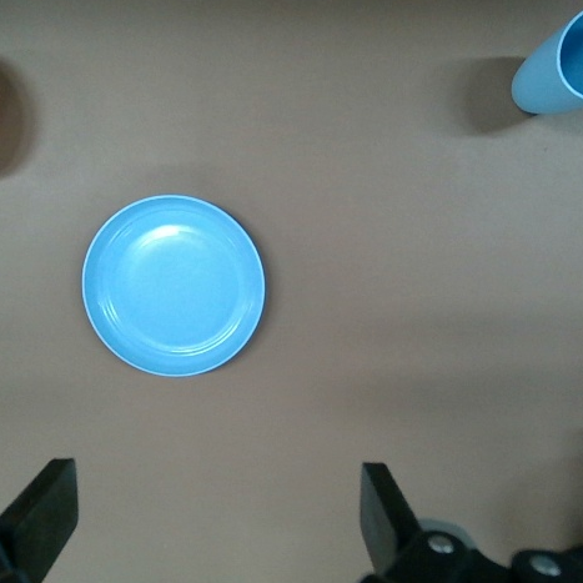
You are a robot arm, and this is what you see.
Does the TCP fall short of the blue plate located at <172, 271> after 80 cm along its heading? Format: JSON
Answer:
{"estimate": false}
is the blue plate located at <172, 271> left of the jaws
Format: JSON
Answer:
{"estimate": true}
